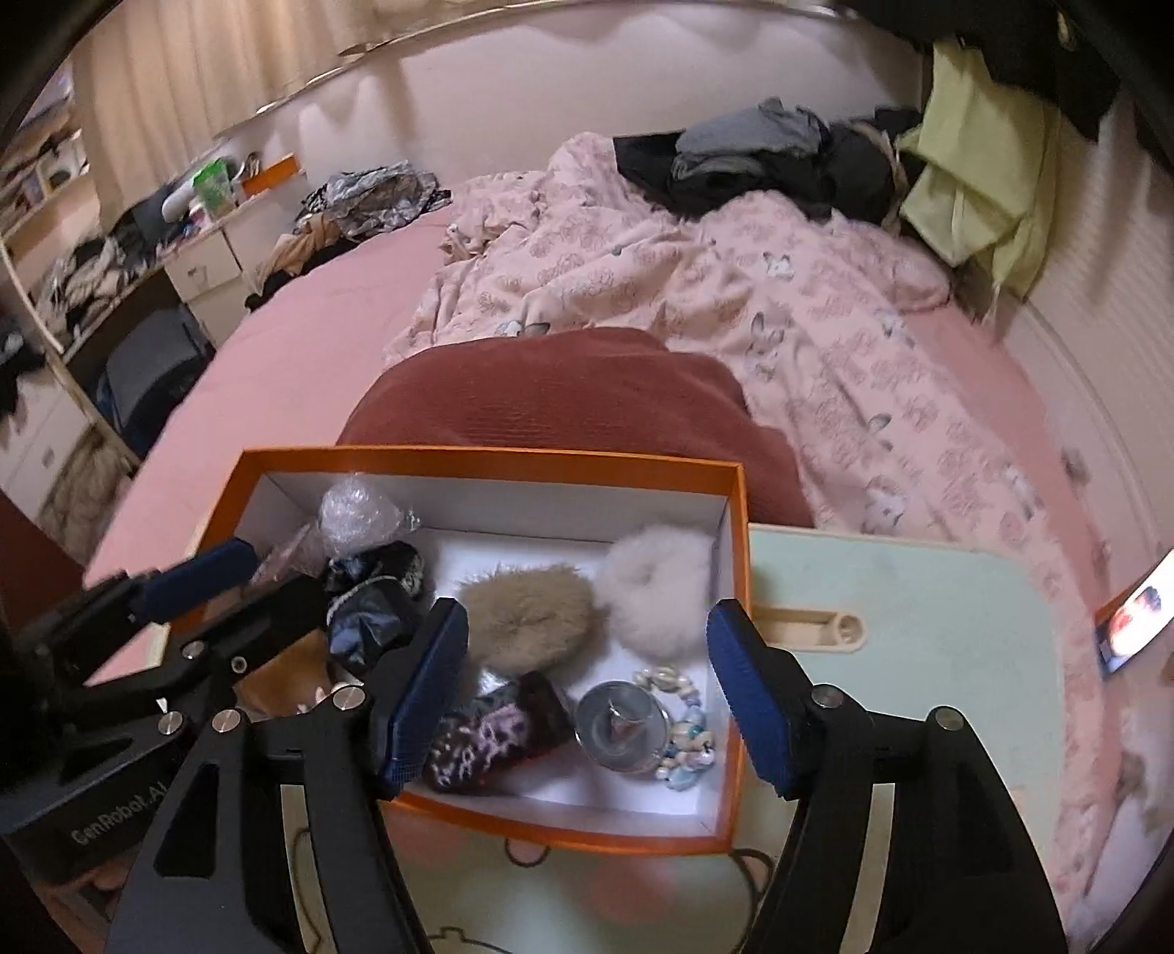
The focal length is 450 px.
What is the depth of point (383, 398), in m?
0.289
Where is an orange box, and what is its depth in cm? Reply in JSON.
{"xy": [486, 508], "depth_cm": 19.4}
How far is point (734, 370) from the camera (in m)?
0.438
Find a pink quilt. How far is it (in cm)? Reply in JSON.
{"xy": [800, 306], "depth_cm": 49.9}
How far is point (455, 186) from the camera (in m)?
1.066
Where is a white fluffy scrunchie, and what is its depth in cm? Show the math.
Position in the image: (654, 577)
Edges: (648, 660), (655, 526)
Span in the image = √((655 − 648)² + (660 − 526)²) = 134 px
Real span ≈ 5.4 cm
Distance from the camera = focal length × real span ÷ span in the image = 450 × 5.4 ÷ 134 = 18.1 cm
